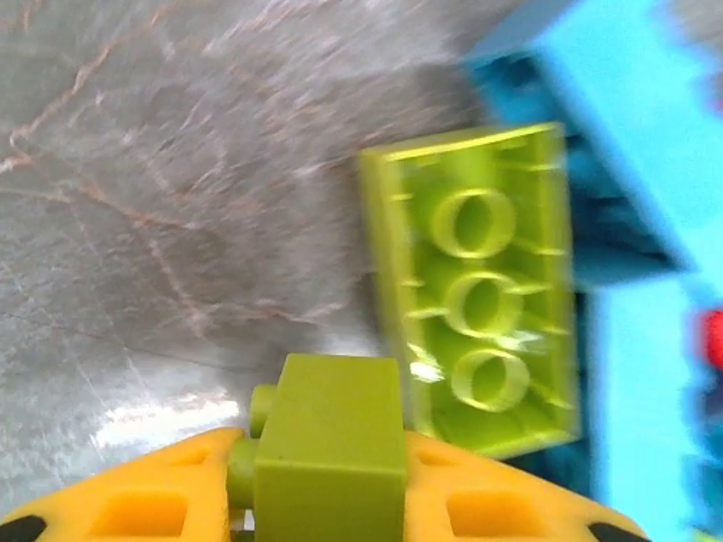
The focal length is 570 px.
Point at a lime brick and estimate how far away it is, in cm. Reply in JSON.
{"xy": [327, 459], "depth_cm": 7.0}
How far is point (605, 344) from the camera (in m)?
0.10
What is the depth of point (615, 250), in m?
0.11
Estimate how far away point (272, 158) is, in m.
0.12
